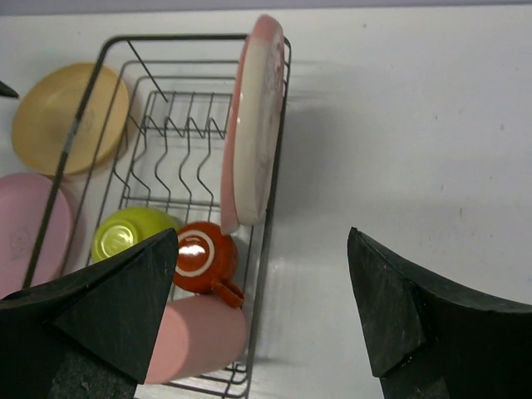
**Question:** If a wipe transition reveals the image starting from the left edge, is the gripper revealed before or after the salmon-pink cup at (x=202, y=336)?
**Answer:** After.

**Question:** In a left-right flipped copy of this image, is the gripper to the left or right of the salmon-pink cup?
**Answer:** Left.

